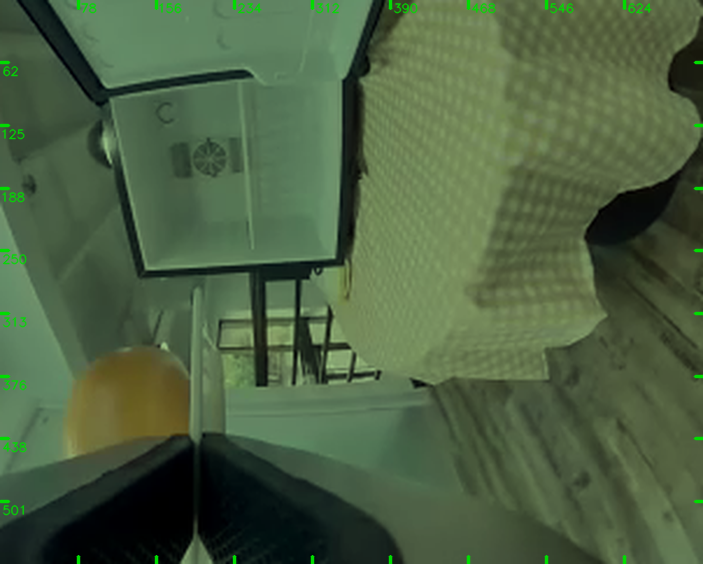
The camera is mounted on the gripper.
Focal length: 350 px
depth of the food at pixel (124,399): 0.115 meters.
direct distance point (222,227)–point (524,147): 0.704 meters.
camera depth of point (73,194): 2.406 meters.
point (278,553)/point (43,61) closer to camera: Point (278,553).
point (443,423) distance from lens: 2.002 meters.
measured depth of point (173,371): 0.131 meters.
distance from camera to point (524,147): 0.338 meters.
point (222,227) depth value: 0.844 meters.
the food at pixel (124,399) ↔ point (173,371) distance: 0.024 meters.
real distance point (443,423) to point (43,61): 3.857 meters.
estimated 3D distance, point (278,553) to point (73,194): 3.466 meters.
